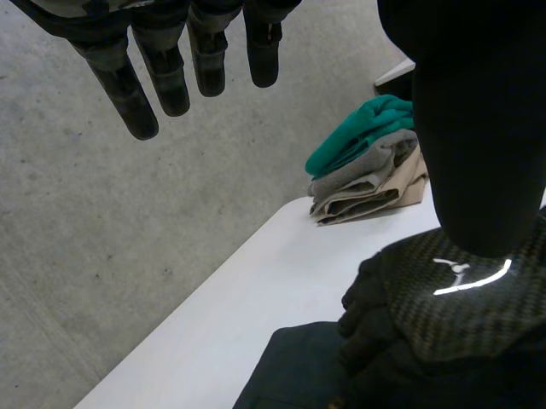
Is the point at [212, 142] or is the point at [290, 95] the farther one from the camera?
point at [290, 95]
Is the point at [126, 365] or is the point at [239, 255] the farther one from the camera?
point at [239, 255]
Is the point at [375, 81] or is the point at [396, 153] the farther one from the camera?
point at [375, 81]
